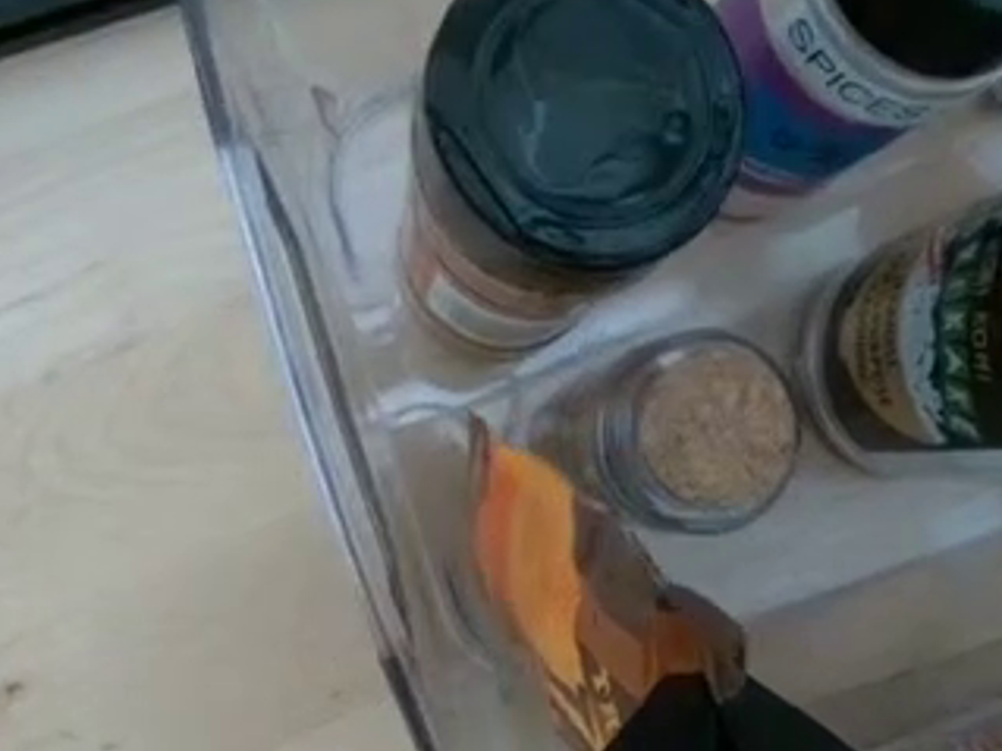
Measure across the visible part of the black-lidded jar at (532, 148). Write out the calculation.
True size ≈ 4.3 cm
Endpoints: (413, 138), (735, 167)
Size in pixels = √((735 - 413)² + (167 - 138)²) = 323 px
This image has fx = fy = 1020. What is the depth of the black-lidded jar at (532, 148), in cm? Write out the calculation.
Depth = focal length × true size / size in pixels = 1020 × 4.3 / 323 = 13.6 cm
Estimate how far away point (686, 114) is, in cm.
13.5
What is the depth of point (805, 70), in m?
0.167
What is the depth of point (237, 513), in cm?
22.9
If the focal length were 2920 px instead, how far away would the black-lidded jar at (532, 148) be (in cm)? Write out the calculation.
Depth = focal length × true size / size in pixels = 2920 × 4.3 / 323 = 38.9 cm
